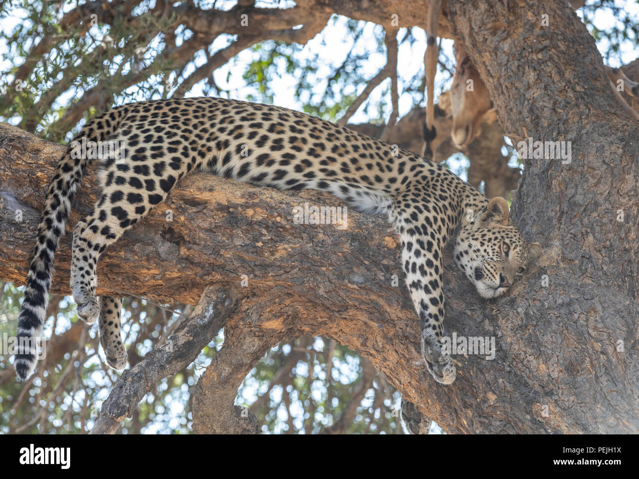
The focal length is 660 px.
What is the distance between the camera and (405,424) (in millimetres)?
5714

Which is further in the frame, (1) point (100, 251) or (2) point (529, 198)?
(2) point (529, 198)

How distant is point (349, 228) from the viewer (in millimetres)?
4929

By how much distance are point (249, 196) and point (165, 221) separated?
2.09ft

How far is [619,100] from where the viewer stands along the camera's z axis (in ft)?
19.2

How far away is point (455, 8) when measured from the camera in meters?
6.68

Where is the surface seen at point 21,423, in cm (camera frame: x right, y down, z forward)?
(-364, 224, 803)

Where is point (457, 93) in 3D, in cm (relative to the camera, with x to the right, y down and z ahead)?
(169, -179, 806)

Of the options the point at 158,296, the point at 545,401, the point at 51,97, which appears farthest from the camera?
the point at 51,97

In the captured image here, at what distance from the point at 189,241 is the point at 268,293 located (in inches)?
28.4

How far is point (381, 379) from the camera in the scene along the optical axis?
8062 mm

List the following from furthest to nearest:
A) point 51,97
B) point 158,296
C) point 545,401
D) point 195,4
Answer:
point 195,4, point 51,97, point 158,296, point 545,401

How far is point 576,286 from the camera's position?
15.4 feet

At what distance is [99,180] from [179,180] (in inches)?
22.6

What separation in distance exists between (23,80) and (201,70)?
205cm

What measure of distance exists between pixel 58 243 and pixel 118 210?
481mm

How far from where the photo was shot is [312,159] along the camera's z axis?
5543 millimetres

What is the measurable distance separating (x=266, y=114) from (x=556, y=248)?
8.66 feet

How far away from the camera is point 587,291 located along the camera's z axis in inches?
183

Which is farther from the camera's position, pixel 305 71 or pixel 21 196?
pixel 305 71

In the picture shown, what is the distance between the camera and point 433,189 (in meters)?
5.87

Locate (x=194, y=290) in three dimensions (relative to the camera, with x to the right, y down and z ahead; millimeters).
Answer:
(-997, 409, 5239)
